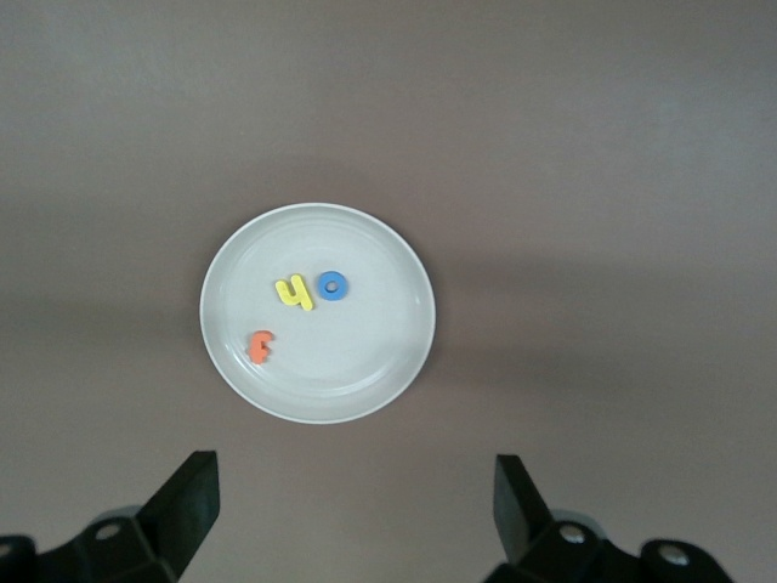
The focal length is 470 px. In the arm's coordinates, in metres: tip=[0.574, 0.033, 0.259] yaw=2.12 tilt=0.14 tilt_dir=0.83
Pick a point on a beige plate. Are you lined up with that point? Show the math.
Beige plate: at (366, 357)
Spot straight below the gripper: (364, 287)
Offset right in the picture ≈ 0.000 m
Offset up in the picture ≈ -0.067 m
Picture right, in the arm's axes = (cos(yaw), sin(yaw)) = (cos(2.12), sin(2.12)) = (-0.522, 0.853)
Picture up, in the arm's axes = (-sin(yaw), cos(yaw)) = (-0.853, -0.522)
Move = offset right × picture right + offset up × picture up = 0.000 × (-0.522, 0.853) + (-0.067) × (-0.853, -0.522) = (0.057, 0.035) m
Goal = tip + move = (0.574, 0.033) + (0.057, 0.035) = (0.631, 0.068) m
Length of the move = √(0.057² + 0.035²) = 0.067 m
Lined up (within 0.02 m)? 0.067 ≥ 0.02, so no
